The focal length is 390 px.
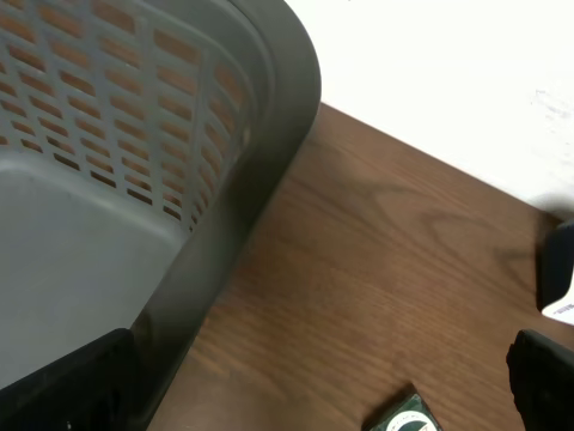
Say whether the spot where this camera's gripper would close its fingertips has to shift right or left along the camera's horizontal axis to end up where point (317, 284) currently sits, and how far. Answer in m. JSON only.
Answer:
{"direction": "right", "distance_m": 0.026}

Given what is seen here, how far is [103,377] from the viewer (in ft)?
0.286

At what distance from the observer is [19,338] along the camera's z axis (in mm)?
340

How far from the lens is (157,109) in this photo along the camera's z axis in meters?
0.255

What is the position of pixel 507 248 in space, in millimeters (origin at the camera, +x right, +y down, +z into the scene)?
(288, 43, 482)

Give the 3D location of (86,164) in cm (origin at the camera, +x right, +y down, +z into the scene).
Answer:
(-18.1, -4.6, 36.7)

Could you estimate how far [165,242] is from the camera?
39.5 centimetres

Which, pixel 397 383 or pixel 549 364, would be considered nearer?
pixel 549 364

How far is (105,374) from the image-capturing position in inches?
3.47

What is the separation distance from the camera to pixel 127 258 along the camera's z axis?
0.383 meters

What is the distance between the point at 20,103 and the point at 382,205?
1.200 ft

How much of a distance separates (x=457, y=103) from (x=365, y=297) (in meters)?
0.250

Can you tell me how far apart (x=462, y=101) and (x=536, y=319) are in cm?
27.9

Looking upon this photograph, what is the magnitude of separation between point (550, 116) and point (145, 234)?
450mm

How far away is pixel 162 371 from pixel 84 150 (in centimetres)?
29.4

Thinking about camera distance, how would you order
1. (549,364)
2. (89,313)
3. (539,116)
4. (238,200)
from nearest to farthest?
(549,364), (238,200), (89,313), (539,116)

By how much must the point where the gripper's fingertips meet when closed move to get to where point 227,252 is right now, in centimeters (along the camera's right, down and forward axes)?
(-2.5, -2.2, 3.1)

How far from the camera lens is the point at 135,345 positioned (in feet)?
0.333

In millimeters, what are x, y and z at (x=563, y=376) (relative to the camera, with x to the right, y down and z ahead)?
(52, 30, 69)

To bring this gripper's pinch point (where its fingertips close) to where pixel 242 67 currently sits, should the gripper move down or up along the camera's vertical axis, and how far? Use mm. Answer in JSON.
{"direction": "up", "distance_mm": 104}

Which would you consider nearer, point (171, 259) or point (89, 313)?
point (89, 313)

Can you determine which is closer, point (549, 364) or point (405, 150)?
point (549, 364)

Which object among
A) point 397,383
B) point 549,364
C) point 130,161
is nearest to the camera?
point 549,364

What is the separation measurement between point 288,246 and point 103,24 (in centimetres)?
26.9

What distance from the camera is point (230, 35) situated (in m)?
0.181

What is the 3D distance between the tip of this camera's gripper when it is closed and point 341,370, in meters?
0.314

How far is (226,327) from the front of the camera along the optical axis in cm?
37.7
